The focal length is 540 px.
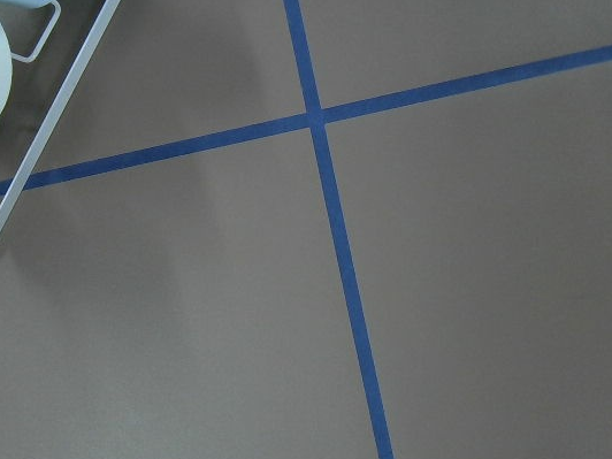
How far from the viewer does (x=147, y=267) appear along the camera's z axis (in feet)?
1.219

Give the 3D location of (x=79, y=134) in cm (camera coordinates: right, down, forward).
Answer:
(-15.8, -6.7, 36.9)

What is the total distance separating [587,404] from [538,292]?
0.083 metres

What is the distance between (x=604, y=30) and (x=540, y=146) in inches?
3.37

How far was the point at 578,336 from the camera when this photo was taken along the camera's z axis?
0.363 meters

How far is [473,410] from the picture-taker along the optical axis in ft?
1.205

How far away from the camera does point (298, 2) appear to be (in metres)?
0.361

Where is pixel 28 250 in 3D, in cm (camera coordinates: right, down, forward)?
(-19.7, 1.5, 37.4)

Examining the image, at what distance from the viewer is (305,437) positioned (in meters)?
0.372

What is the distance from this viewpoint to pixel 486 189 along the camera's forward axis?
1.185ft

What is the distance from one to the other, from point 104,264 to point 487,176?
0.270m

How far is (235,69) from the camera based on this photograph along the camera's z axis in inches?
14.32

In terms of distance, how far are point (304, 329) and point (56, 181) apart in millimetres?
202

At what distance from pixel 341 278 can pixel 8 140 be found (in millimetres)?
252

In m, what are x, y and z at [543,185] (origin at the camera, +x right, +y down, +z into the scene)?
(0.158, -0.029, 0.360)

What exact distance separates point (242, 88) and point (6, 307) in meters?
0.229

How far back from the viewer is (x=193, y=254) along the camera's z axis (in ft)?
1.215

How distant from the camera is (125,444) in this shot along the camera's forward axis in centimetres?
37.7
